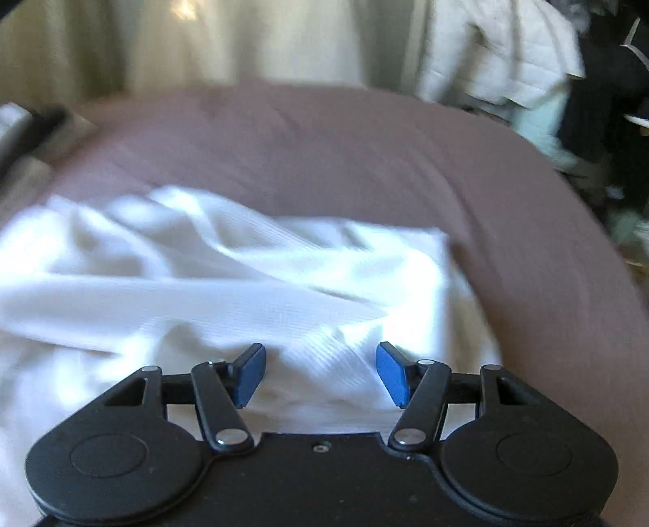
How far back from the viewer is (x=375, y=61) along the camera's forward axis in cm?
76.7

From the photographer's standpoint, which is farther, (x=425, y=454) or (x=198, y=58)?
(x=198, y=58)

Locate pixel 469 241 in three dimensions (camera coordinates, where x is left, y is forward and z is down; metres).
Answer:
(-0.143, 0.264, -0.037)

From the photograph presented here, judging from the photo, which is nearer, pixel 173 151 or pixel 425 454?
pixel 425 454

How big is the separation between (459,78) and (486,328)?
0.925 metres

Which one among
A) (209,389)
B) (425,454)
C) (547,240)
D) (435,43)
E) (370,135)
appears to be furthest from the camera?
(435,43)

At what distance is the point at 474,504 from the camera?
3.5 centimetres

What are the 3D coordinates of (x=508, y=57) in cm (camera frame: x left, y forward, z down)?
(-56.2, 58.8, -66.5)

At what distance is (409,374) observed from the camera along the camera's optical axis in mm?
97

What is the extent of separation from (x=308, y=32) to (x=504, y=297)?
0.819 m

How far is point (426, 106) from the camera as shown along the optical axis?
1.738ft

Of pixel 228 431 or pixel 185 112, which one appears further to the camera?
pixel 185 112

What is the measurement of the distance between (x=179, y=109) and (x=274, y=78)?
365mm

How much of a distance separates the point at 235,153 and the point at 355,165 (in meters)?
0.151

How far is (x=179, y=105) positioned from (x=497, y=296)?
0.638 m

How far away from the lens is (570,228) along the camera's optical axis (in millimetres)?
299

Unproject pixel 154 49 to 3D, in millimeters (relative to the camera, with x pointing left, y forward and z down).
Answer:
(534, 651, -742)

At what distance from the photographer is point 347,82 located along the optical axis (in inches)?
28.49

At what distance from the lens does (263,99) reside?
0.500 m

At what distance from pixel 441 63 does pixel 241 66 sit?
58.8cm

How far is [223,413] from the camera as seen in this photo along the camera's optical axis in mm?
63

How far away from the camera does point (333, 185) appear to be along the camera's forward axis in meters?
0.307

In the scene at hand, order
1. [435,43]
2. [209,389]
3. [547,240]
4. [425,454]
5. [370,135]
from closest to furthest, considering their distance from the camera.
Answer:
[425,454]
[209,389]
[547,240]
[370,135]
[435,43]
